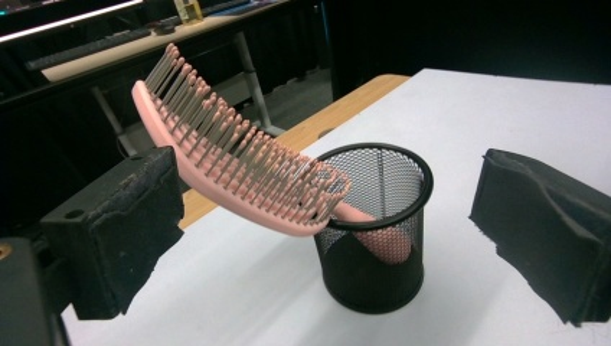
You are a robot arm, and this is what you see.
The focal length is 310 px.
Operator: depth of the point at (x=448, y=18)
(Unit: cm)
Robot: roughly 106.4 centimetres
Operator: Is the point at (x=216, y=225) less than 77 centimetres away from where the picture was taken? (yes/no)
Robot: yes
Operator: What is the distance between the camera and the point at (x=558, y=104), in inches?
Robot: roughly 16.0 inches
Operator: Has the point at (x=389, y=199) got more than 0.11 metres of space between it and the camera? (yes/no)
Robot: yes
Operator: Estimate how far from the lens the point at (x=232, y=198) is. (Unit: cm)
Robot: roughly 12.6 centimetres
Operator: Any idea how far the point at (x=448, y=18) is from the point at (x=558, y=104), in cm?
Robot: roughly 80.7 centimetres
